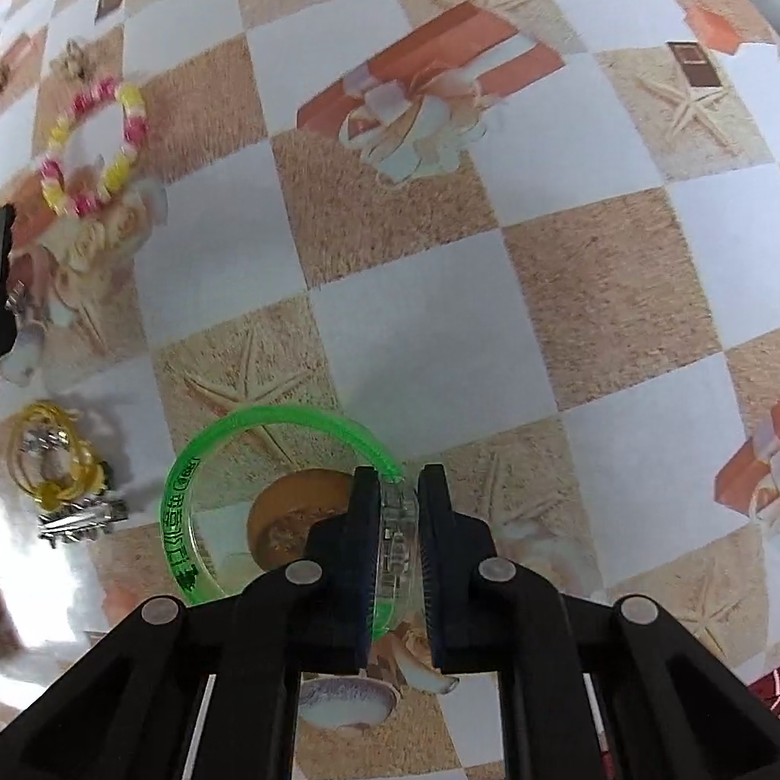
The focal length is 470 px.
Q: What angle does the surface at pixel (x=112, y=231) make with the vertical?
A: ~90°
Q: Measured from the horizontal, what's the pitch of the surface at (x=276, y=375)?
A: ~0°
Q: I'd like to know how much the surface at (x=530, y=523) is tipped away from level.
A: ~2°
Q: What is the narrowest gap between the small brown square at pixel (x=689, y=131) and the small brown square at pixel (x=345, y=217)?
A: ~2.7 inches
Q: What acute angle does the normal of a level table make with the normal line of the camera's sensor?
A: ~7°
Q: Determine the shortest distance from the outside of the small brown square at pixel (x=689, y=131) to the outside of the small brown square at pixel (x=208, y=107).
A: ~5.3 inches
